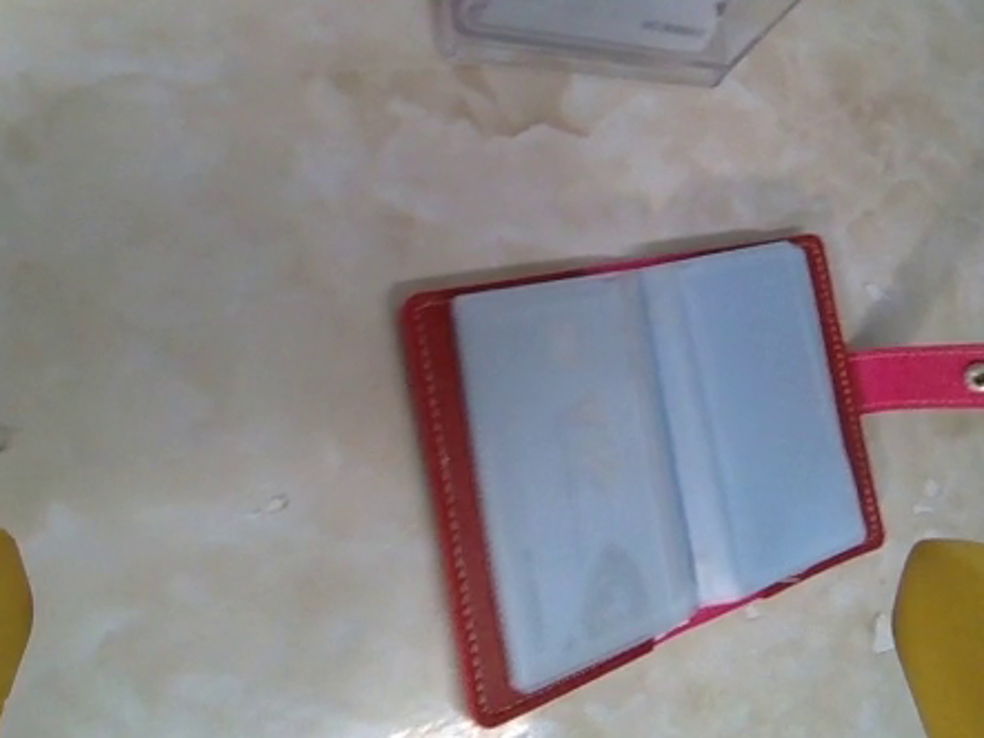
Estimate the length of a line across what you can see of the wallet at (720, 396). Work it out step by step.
Actual size ≈ 10.0 cm
Opposite edges: (694, 254), (757, 599)
Size in the image = √((757 - 694)² + (599 - 254)²) = 351 px
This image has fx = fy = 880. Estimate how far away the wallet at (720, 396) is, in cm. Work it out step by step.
Depth = focal length · actual size / size in the image = 880 · 10.0 / 351 = 25.1 cm
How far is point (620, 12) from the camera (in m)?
0.25
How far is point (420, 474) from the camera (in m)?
0.21
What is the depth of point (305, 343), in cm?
20.2
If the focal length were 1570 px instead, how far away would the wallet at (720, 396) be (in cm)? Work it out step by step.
Depth = focal length · actual size / size in the image = 1570 · 10.0 / 351 = 44.7 cm
